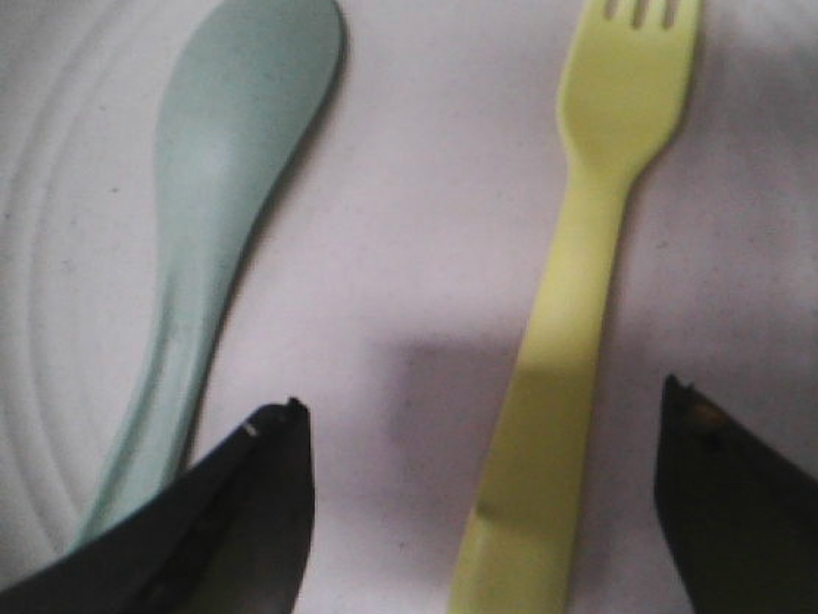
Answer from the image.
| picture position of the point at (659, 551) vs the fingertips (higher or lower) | lower |
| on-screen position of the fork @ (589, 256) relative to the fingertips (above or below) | above |
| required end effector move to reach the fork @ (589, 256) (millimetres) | 22 right / 19 up / 39 forward |
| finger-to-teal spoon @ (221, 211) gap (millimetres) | 76 |
